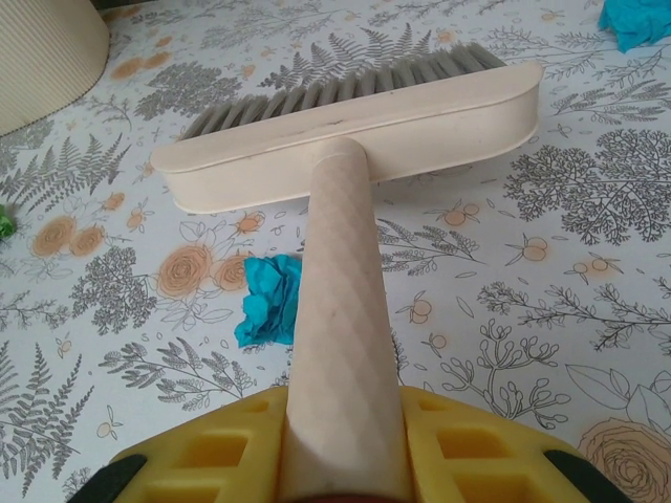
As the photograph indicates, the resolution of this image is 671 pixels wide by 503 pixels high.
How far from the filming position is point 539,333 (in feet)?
0.635

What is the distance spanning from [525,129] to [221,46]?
0.387 metres

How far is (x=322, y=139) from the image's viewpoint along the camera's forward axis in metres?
0.146

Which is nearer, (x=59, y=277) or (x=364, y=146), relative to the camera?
(x=364, y=146)

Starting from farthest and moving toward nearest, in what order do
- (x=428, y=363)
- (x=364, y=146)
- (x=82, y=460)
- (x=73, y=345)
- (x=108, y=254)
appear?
1. (x=108, y=254)
2. (x=73, y=345)
3. (x=82, y=460)
4. (x=428, y=363)
5. (x=364, y=146)

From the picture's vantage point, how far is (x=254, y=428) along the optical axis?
0.075 m

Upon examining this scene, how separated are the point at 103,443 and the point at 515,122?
0.848 ft

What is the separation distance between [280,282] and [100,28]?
0.482 meters

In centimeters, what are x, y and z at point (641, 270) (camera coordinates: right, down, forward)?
(14.6, 1.0, 19.6)

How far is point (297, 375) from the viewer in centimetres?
8.2

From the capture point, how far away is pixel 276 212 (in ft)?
0.926

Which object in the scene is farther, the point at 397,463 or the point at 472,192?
the point at 472,192

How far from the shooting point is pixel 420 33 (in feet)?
1.148

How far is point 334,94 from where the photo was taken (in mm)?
185

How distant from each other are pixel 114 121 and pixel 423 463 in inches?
17.87

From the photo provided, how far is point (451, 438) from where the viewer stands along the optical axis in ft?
0.235

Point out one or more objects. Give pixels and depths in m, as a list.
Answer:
- cream brush [356,131]: 0.145 m

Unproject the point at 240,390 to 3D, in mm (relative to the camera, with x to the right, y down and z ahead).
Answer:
(-53, 75, 219)
